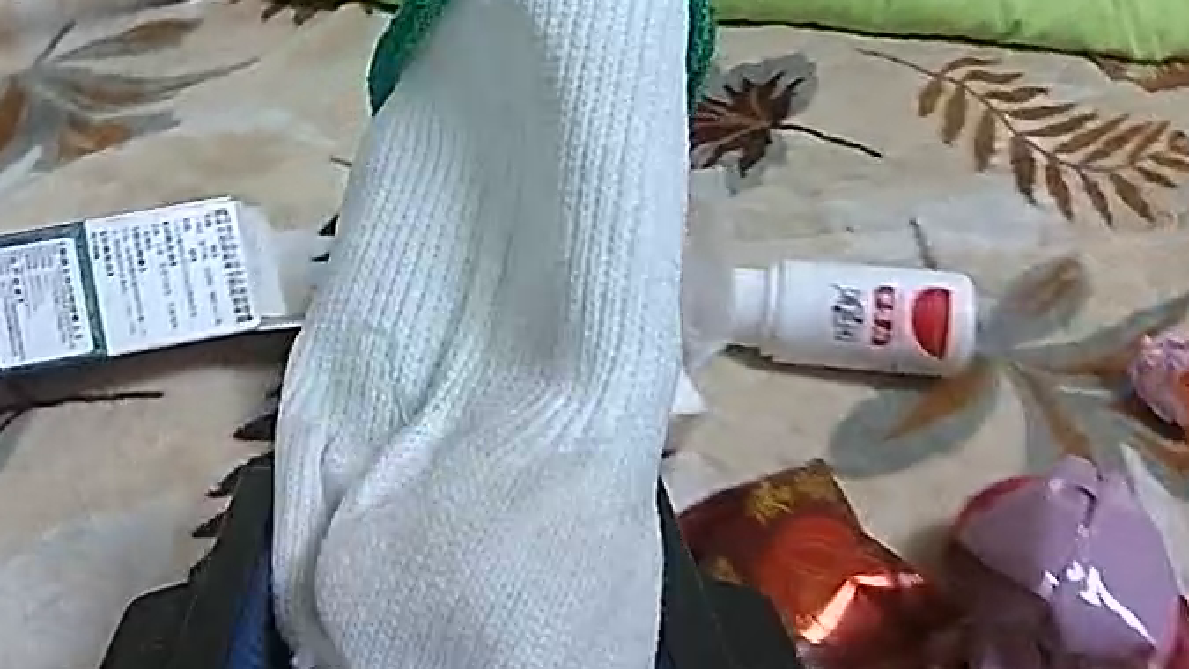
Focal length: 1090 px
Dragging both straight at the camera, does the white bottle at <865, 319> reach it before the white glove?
no

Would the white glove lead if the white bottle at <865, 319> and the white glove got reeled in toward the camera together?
yes

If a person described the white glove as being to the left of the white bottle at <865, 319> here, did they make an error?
no

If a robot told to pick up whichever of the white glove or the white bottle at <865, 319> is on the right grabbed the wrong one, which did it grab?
the white glove

